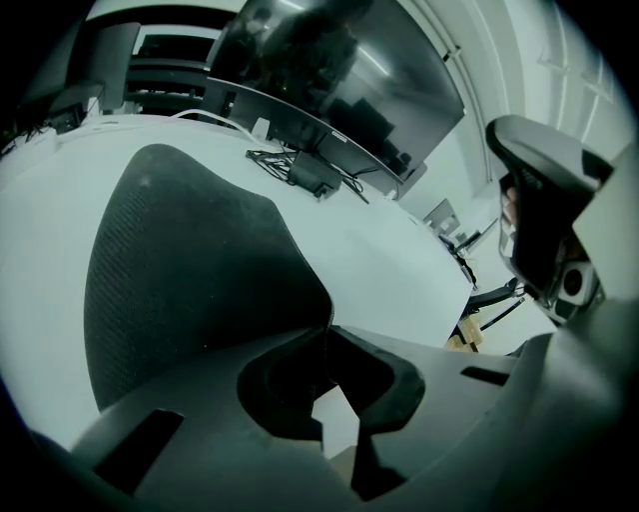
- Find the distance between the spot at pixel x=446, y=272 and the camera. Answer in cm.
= 49.6
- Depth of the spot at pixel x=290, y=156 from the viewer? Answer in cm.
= 31.1
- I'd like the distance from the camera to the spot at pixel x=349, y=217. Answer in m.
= 0.285
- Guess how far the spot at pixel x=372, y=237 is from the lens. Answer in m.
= 0.283
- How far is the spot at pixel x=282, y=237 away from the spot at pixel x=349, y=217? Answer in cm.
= 17.2
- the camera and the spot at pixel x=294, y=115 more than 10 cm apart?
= yes
